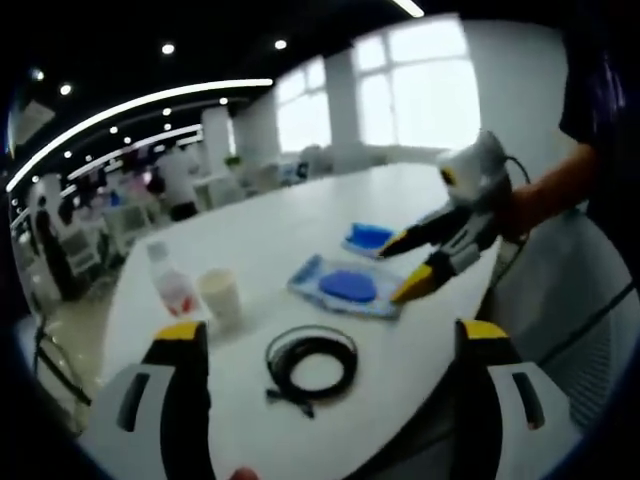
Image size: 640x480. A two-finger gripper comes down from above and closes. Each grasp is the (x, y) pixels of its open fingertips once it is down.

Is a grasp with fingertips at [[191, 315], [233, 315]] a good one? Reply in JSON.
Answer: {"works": false, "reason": "slips"}

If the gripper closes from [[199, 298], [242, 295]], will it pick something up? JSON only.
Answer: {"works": true}

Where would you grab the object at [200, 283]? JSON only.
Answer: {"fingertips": [[199, 305], [244, 285]]}

